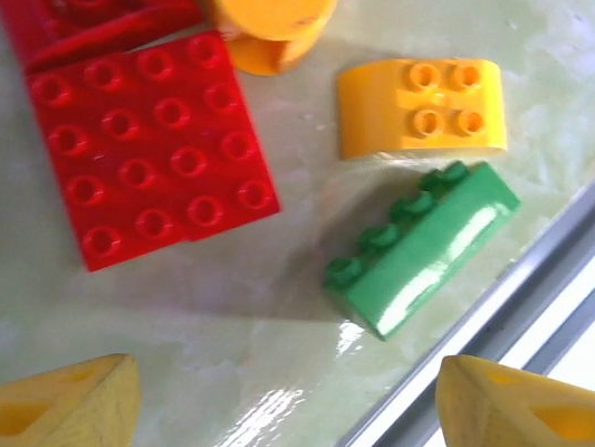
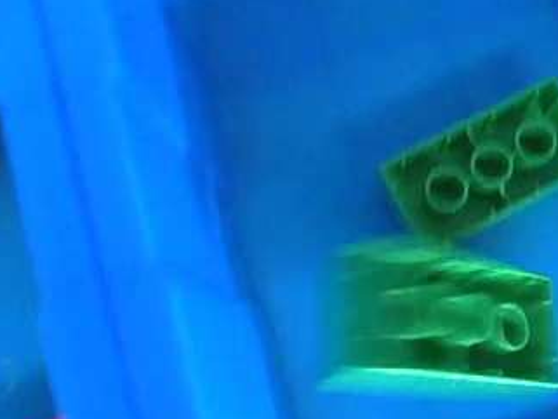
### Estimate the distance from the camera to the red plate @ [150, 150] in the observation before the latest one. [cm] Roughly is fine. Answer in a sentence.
The camera sees the red plate @ [150, 150] in the observation before the latest one at a depth of 13 cm.

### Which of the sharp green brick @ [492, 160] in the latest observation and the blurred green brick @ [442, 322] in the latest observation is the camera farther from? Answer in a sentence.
Checking the sharp green brick @ [492, 160] in the latest observation against the blurred green brick @ [442, 322] in the latest observation, the farther from the camera turns out to be the sharp green brick.

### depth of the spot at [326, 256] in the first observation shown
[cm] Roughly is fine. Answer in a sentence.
The spot at [326, 256] in the first observation shown is at a depth of 16 cm.

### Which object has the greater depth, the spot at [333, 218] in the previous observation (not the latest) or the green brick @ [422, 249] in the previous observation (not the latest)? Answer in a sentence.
Of the spot at [333, 218] in the previous observation (not the latest) and the green brick @ [422, 249] in the previous observation (not the latest), the one farther from the camera is the spot at [333, 218] in the previous observation (not the latest).

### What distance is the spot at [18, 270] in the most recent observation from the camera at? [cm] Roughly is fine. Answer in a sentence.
The z-distance from the camera to the spot at [18, 270] in the most recent observation is 23 cm.

